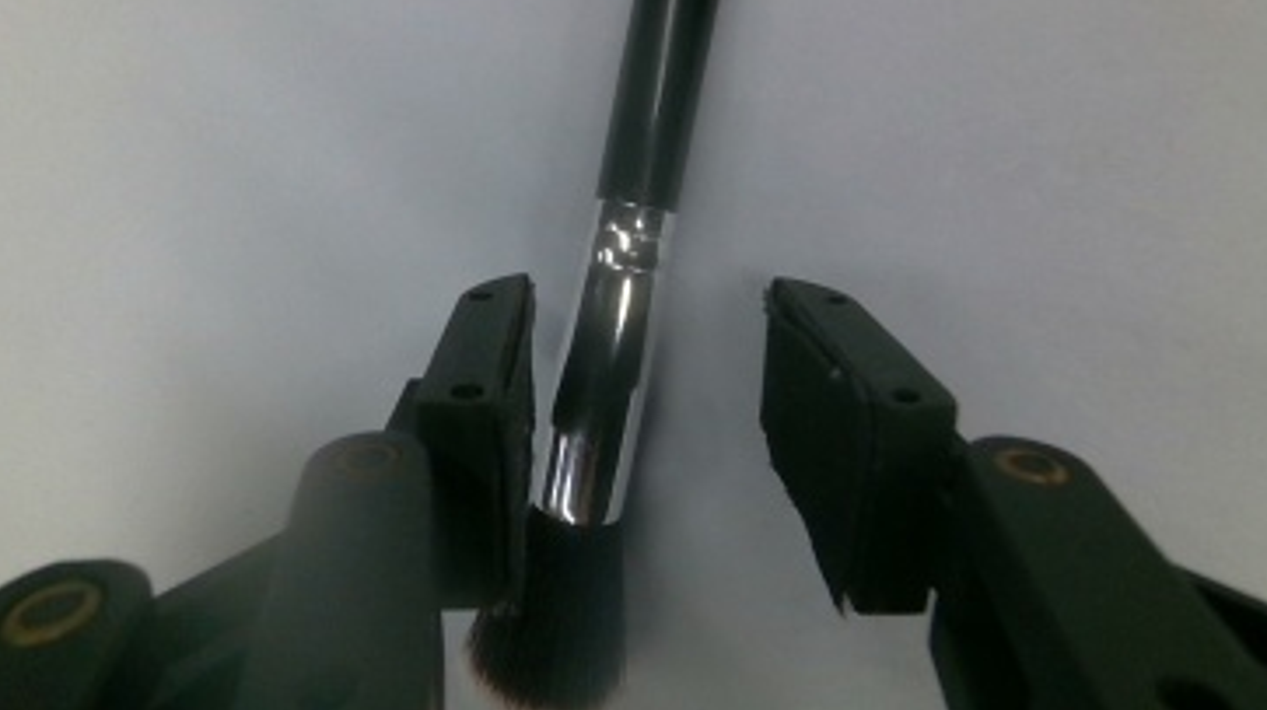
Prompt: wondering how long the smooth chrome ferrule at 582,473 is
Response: I'd say 1.5 inches.

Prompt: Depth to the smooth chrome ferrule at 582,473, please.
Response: The camera is 3.7 inches from the smooth chrome ferrule at 582,473.

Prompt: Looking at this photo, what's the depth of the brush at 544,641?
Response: I'd say 3.6 inches.

